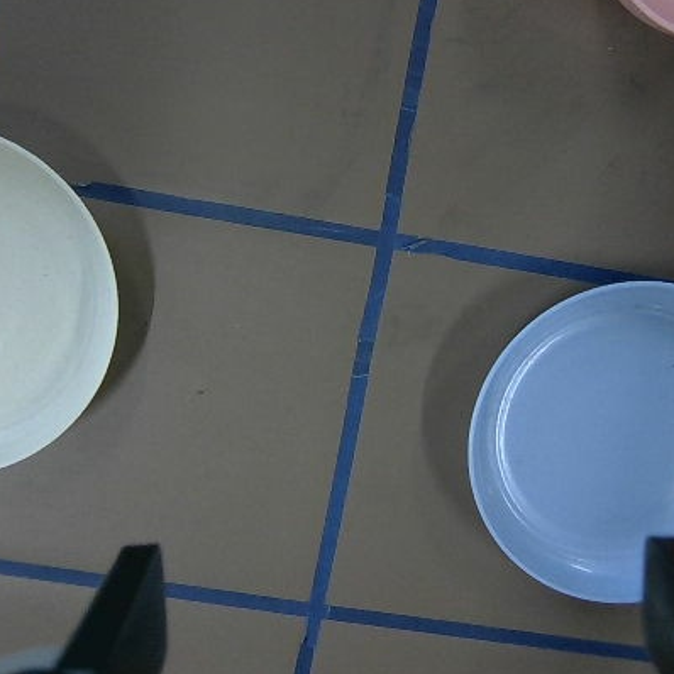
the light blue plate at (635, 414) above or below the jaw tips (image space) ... above
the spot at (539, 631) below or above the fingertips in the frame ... below
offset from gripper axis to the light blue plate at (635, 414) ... right by 17.1 centimetres; down by 6.0 centimetres
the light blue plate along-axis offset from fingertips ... 32.5 centimetres
